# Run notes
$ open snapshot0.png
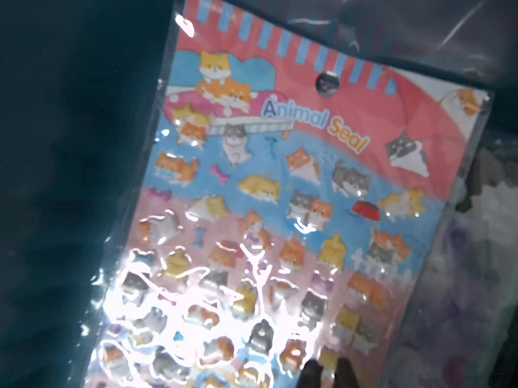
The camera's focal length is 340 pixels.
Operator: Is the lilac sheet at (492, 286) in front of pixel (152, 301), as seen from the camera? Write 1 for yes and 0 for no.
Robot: 1
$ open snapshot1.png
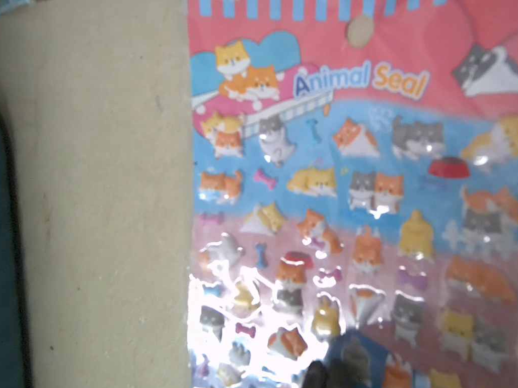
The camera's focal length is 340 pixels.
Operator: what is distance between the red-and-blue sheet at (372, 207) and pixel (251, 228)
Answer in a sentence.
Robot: The actual distance between the red-and-blue sheet at (372, 207) and pixel (251, 228) is close to 3.7cm.
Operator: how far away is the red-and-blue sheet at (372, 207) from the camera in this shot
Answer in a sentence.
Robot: The distance between the lens and the red-and-blue sheet at (372, 207) is 8.3cm.
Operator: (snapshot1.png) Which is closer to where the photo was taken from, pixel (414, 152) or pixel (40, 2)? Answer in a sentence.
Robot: Looking at pixel (414, 152) and pixel (40, 2), the camera sits closer to pixel (414, 152).
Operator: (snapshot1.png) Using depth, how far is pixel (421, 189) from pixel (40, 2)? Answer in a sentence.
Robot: The straight-line distance between pixel (421, 189) and pixel (40, 2) is 18.4cm.
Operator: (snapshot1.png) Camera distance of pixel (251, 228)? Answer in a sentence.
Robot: The distance from the camera to pixel (251, 228) is 10.3cm.
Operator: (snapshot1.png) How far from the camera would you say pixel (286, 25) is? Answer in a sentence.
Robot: The distance from the camera to pixel (286, 25) is 9.3cm.
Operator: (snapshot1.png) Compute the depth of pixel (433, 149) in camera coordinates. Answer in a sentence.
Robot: Pixel (433, 149) is at a depth of 7.4cm.
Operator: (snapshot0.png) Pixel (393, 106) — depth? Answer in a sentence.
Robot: The depth of pixel (393, 106) is 10.3cm.
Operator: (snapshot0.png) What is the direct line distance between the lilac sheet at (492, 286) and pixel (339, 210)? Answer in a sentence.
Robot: The segment joining the lilac sheet at (492, 286) and pixel (339, 210) has a length of 5.3cm.
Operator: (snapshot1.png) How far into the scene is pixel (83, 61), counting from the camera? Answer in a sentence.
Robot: The estimated depth of pixel (83, 61) from the camera is 15.9cm.
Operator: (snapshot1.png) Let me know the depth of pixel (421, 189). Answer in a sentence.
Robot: The distance between the lens and pixel (421, 189) is 7.6cm.
